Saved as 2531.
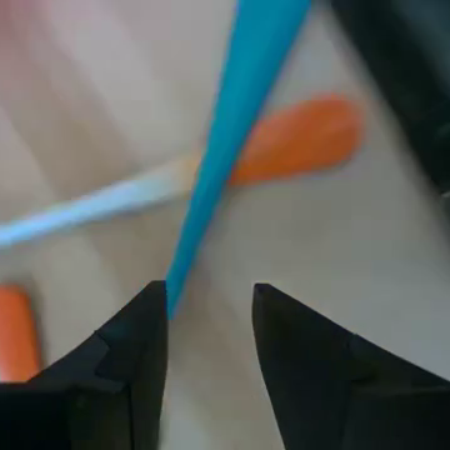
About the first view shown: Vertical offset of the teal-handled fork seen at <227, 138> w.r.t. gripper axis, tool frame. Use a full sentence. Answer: According to the wrist camera, the teal-handled fork seen at <227, 138> sits relative to the claw's center line at 4.0 cm up.
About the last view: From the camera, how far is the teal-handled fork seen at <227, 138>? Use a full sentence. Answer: Looking through the camera, the teal-handled fork seen at <227, 138> is about 11.7 cm away.
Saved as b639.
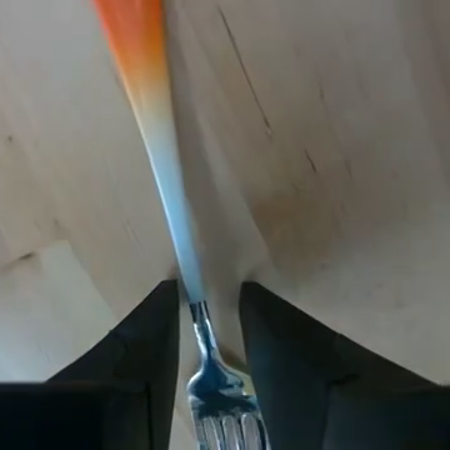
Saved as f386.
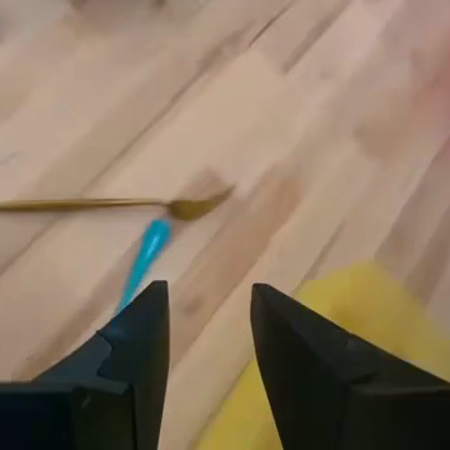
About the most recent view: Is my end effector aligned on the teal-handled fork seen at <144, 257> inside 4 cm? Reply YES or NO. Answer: NO
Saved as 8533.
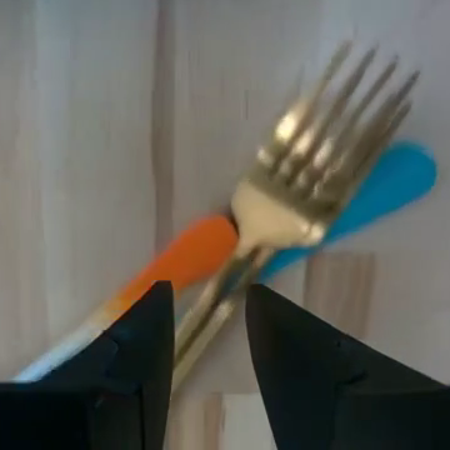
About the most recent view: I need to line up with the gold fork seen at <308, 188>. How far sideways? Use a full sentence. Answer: To be in line with the gold fork seen at <308, 188>, the fingertips should slide 3.1 cm to the right.
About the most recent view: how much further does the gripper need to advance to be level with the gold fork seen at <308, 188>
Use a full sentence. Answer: The forward offset of the gold fork seen at <308, 188> from the gripper's fingertips along the tool axis is 2.3 cm.
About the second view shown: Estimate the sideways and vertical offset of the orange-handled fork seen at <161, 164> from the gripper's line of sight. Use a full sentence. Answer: The horizontal and vertical correction to target the orange-handled fork seen at <161, 164> is 1.3 cm to the left and 4.0 cm up.
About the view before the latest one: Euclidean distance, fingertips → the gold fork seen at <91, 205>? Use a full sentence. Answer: The distance from the fingertips to the gold fork seen at <91, 205> is 21.6 cm.
